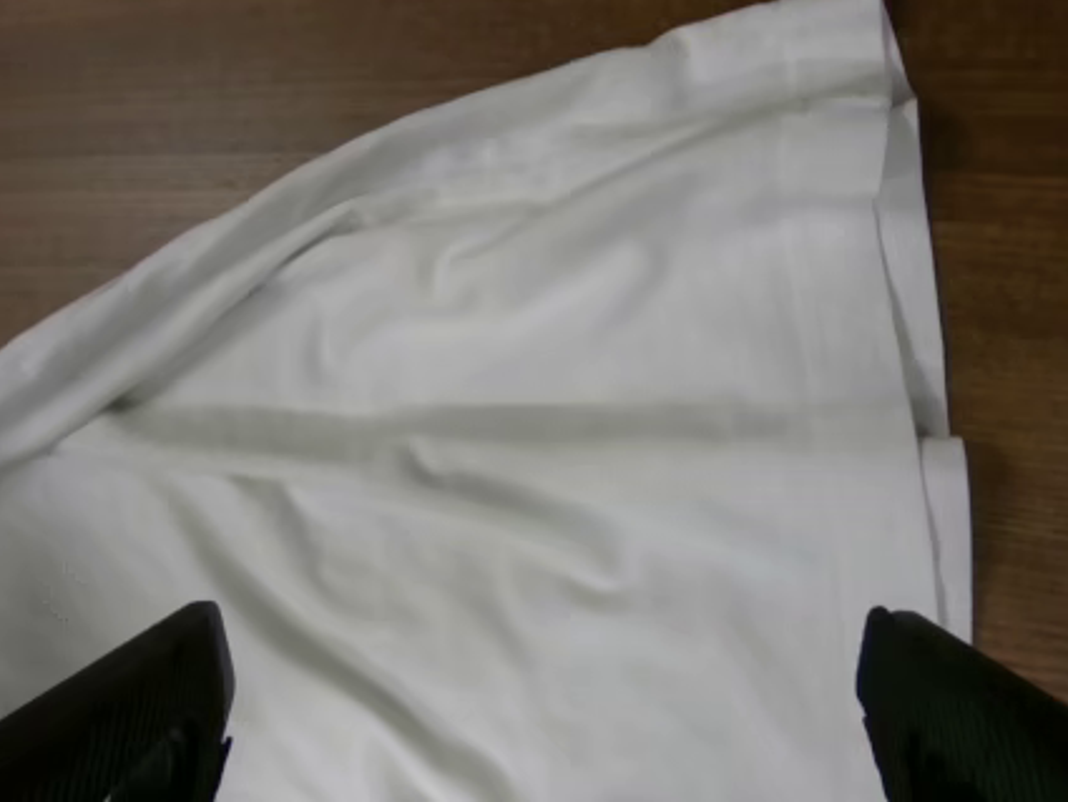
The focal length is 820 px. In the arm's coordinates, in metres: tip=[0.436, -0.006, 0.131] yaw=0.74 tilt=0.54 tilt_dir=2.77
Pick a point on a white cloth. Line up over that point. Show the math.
White cloth: pixel (496, 413)
Going straight down, the gripper lands at: (692, 495)
Error right in the image: about -0.060 m
Error up in the image: about 0.022 m
Image right, in the arm's axes = (cos(yaw), sin(yaw)) = (cos(0.74), sin(0.74)) = (0.738, 0.674)
Image up, in the arm's axes = (-sin(yaw), cos(yaw)) = (-0.674, 0.738)
Move = error right * image right + error up * image up = -0.060 * (0.738, 0.674) + 0.022 * (-0.674, 0.738) = (-0.059, -0.024) m
Target = tip + move = (0.436, -0.006) + (-0.059, -0.024) = (0.377, -0.030) m
Distance to move = sqrt((-0.059)^2 + (-0.024)^2) = 0.064 m
Lined up before the move (within 0.02 m)? 0.064 >= 0.02, so no
